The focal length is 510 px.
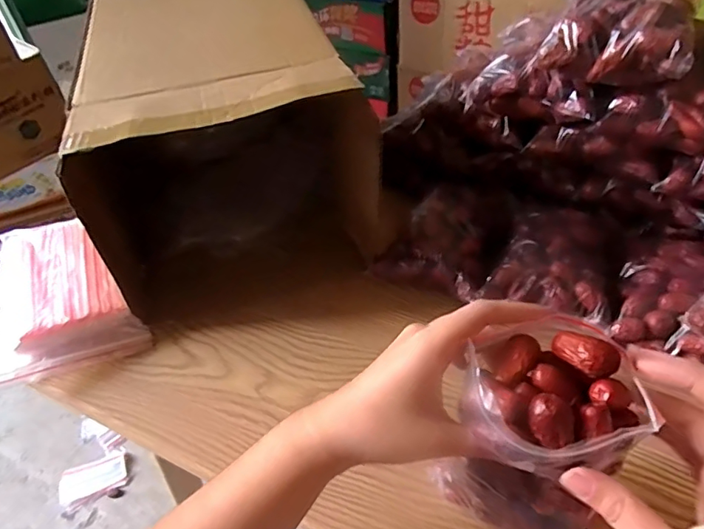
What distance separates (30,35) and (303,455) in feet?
3.891

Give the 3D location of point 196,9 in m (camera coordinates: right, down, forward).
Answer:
(-0.191, -0.312, 0.629)

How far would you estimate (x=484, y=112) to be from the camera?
1.763 ft

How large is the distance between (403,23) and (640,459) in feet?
3.579

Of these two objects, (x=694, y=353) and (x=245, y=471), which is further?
(x=694, y=353)

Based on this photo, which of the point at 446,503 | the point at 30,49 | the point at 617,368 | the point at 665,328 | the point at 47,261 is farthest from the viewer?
the point at 30,49

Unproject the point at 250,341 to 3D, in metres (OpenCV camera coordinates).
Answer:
(-0.104, 0.079, 0.511)

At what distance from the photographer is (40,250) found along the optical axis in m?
0.539

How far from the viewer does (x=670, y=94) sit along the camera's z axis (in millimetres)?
445

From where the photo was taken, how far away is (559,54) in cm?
44.2

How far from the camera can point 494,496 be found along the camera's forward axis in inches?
12.82

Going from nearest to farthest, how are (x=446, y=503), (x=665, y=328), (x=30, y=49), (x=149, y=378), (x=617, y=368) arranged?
(x=617, y=368), (x=446, y=503), (x=665, y=328), (x=149, y=378), (x=30, y=49)

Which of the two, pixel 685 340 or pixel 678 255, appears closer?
pixel 685 340

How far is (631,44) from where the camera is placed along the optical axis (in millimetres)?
417

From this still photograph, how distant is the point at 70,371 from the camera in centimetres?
49.0

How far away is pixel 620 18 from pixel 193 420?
0.500 m

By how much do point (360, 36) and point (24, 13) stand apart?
750 millimetres

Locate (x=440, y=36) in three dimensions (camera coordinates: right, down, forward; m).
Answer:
(0.202, -0.522, 1.194)

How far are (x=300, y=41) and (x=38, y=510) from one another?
1.183 meters

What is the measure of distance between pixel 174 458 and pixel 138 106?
0.306 metres

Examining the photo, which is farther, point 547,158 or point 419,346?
point 547,158

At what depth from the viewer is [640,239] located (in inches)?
21.64

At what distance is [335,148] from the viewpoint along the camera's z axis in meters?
0.612
